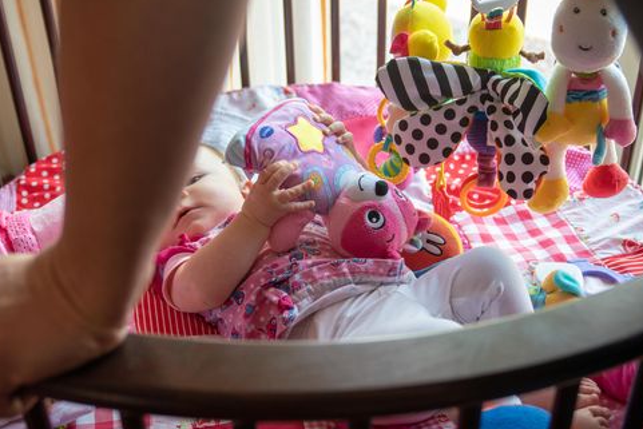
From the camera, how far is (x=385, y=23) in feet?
4.81

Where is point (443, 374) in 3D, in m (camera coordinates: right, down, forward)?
(0.07, 0.09, 0.49)

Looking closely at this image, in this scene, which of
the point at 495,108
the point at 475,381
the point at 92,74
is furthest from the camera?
the point at 495,108

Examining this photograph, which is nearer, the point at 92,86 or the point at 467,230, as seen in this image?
the point at 92,86

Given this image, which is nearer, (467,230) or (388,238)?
(388,238)

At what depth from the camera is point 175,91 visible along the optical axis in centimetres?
40

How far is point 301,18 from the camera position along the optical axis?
5.60 ft

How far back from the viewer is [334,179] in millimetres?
1181

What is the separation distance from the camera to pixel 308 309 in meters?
1.07

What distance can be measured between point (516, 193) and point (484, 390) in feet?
1.82

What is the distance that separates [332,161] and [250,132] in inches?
5.1

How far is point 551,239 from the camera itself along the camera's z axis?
1.34 metres

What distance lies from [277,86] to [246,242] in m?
0.57

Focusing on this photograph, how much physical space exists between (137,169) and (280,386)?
156 mm

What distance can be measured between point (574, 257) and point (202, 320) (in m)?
0.57

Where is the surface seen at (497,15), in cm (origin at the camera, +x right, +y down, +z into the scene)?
(21, -23, 99)

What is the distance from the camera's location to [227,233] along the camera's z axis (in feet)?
3.67

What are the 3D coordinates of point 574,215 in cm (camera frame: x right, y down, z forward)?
(41, 0, 139)

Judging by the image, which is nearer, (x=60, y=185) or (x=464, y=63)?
(x=464, y=63)

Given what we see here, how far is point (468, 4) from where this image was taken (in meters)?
1.94

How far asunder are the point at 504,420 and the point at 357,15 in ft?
5.75

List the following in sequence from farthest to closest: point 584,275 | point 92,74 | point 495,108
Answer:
point 584,275 → point 495,108 → point 92,74

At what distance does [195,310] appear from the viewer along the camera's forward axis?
45.4 inches
